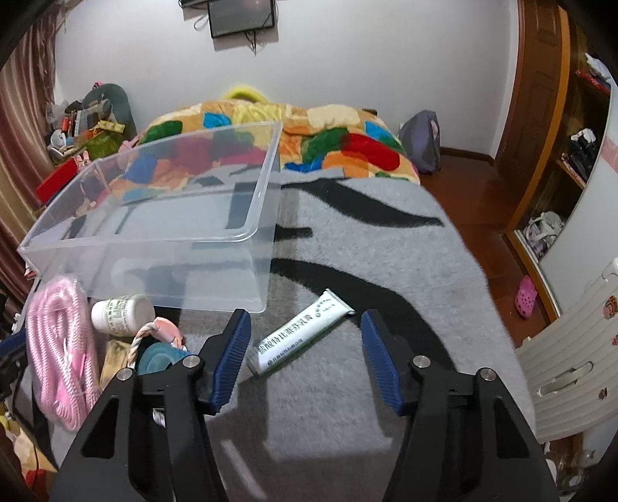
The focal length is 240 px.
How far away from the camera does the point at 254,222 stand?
0.099m

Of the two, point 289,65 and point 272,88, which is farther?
point 272,88

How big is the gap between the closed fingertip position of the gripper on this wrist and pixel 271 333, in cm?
2.0

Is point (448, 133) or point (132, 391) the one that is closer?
point (132, 391)

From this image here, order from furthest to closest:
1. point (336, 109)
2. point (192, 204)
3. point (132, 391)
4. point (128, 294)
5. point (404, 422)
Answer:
point (336, 109)
point (192, 204)
point (128, 294)
point (404, 422)
point (132, 391)

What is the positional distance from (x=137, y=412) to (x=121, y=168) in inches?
11.10

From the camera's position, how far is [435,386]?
0.059m

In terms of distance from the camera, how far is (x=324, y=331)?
139 mm

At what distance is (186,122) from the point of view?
1.938 ft

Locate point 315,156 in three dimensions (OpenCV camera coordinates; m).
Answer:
(0.035, -0.276, 0.617)

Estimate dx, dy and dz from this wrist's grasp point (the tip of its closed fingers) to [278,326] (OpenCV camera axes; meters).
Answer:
(-0.017, 0.007, 0.014)

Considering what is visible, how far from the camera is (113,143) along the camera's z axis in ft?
3.700

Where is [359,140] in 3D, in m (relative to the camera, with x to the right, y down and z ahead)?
(0.150, -0.308, 0.569)

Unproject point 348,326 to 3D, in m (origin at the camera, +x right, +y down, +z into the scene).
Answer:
(0.028, 0.043, 0.139)

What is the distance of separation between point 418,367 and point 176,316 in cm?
15.1

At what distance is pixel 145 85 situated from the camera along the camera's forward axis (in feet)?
3.538

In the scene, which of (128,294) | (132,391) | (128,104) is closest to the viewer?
(132,391)

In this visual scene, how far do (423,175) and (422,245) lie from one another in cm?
158.6

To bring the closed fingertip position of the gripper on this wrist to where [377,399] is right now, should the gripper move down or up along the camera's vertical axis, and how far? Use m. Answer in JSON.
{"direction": "down", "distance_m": 0.041}

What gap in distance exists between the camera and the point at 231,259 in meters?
0.109

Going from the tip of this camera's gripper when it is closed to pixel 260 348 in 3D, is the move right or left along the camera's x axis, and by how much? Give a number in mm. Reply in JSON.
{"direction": "left", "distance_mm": 24}

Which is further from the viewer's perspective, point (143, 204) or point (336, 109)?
point (336, 109)

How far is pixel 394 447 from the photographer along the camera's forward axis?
0.088 metres

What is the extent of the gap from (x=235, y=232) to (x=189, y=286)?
0.057 m

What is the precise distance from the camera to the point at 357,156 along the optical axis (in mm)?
534

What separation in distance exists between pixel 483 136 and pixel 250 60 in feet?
6.619

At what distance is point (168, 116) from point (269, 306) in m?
0.832
